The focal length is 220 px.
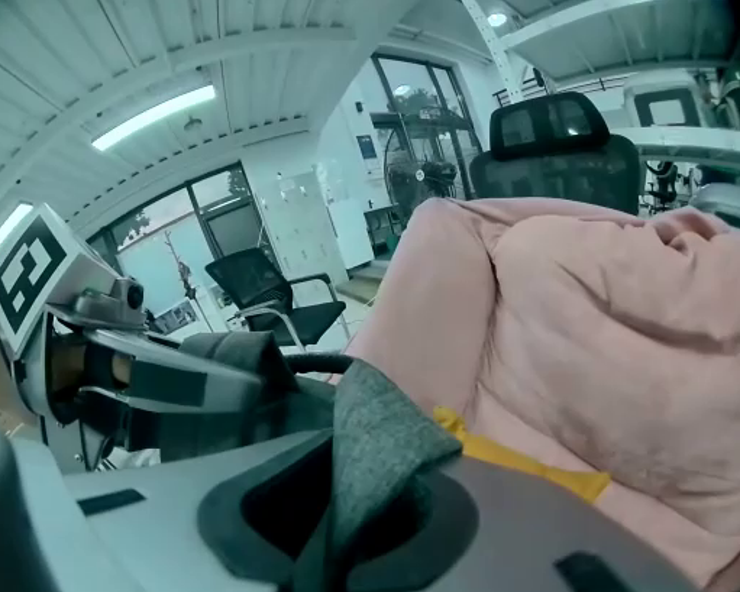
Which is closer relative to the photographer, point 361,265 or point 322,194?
point 322,194

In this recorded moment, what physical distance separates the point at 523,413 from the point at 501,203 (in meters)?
0.247

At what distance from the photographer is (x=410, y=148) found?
14.983 ft

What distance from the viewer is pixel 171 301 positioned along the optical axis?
2.921 metres

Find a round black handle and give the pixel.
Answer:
(307, 366)

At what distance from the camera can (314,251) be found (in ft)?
10.738

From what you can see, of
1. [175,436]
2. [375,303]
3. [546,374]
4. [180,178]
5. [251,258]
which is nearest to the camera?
[175,436]

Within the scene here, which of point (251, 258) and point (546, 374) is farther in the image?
point (251, 258)

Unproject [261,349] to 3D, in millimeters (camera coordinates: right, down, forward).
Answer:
(-67, 32, 121)

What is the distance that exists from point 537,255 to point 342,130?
14.720ft

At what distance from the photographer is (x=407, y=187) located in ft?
12.729

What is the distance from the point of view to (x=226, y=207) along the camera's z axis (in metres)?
3.176

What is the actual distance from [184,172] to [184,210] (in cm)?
62.4

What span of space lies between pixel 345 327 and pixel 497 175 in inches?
51.22

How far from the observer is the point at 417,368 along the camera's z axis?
0.246 metres

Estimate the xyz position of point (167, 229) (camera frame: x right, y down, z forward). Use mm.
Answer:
(-3326, -1233, 2742)

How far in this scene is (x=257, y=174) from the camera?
309.3 cm

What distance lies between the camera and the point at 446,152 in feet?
16.501
